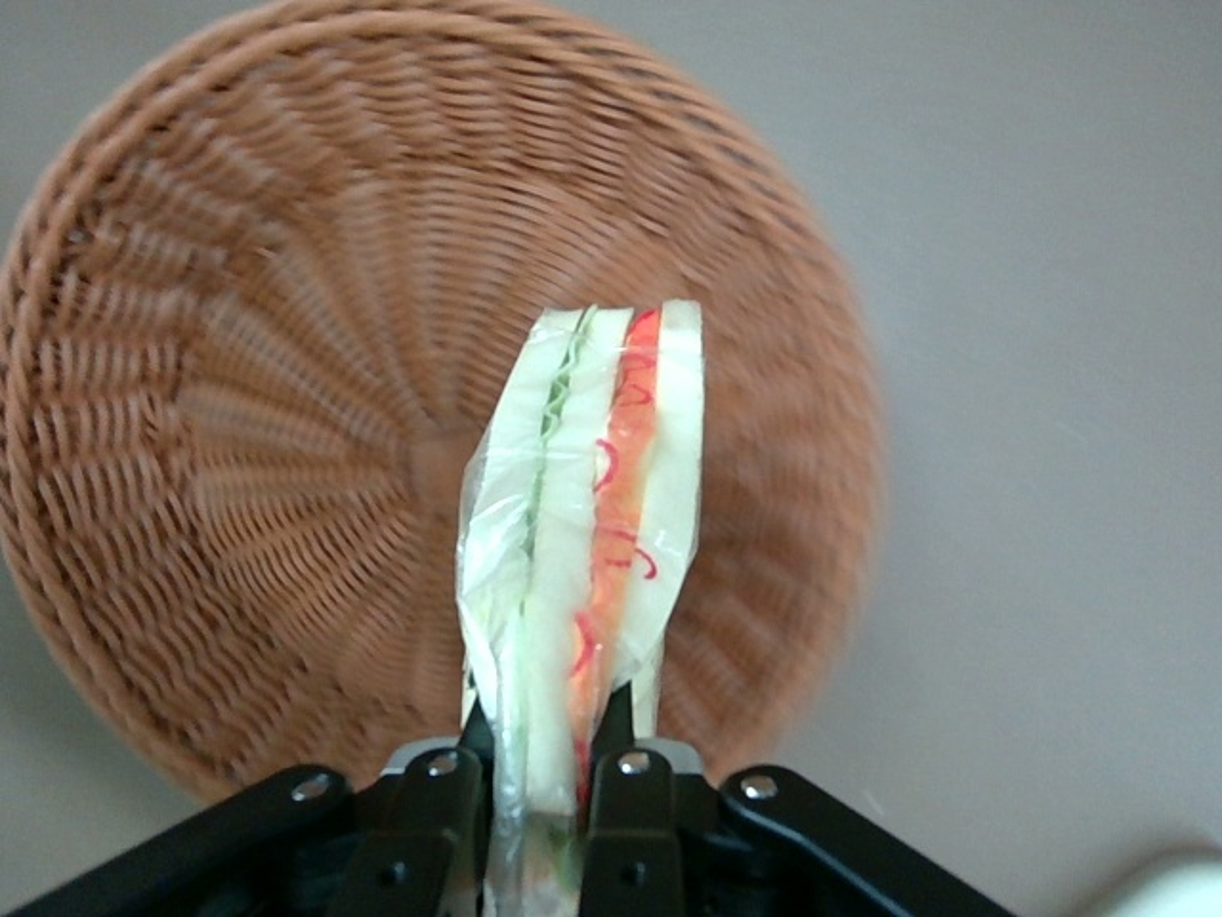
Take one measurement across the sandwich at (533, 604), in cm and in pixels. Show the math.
Physical span ≈ 3.9 cm
Opposite edges: (457, 599), (669, 614)
Span in the image = √((669 − 457)² + (614 − 599)²) = 213 px
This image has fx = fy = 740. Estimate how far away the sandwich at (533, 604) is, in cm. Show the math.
Distance from the camera = focal length × physical span / span in the image = 740 × 3.9 / 213 = 13.5 cm
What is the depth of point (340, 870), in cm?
10.5
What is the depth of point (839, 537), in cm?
23.6
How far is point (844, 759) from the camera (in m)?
0.310
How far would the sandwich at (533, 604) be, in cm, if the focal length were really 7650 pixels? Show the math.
Distance from the camera = focal length × physical span / span in the image = 7650 × 3.9 / 213 = 140.1 cm
